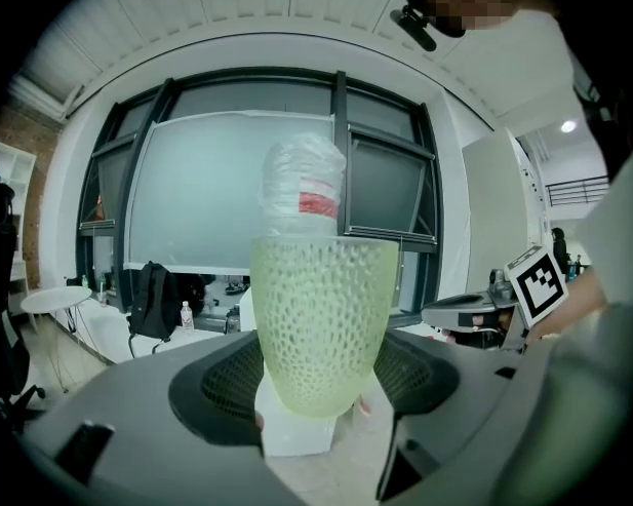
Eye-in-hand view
In this image, the depth of the pale green dimpled cup @ x=322, y=322 is roughly 5.7 cm.
The camera sees point x=414, y=189 at a depth of 119.8 cm.
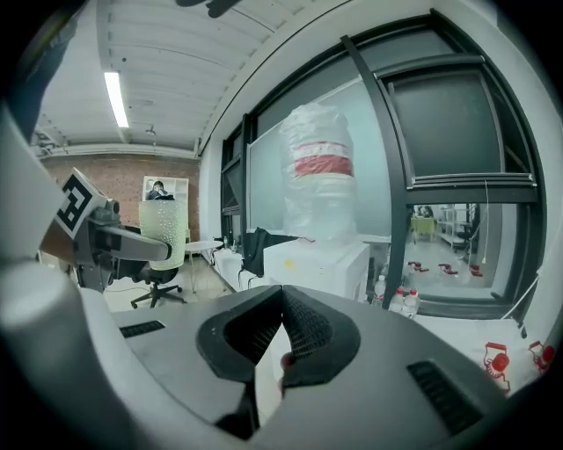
In this image, the depth of the red label @ x=318, y=171 is roughly 35.1 cm.
The camera sees point x=218, y=157 at a depth of 234.8 cm.
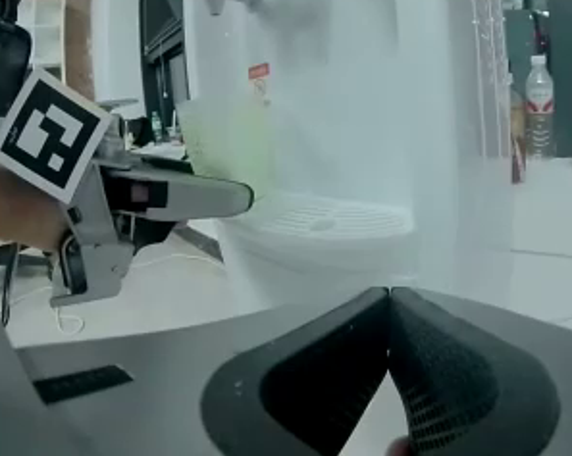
In this image, the depth of point x=266, y=74 is roughly 25.8 cm.
The camera sees point x=193, y=314 at a depth of 94.5 cm.
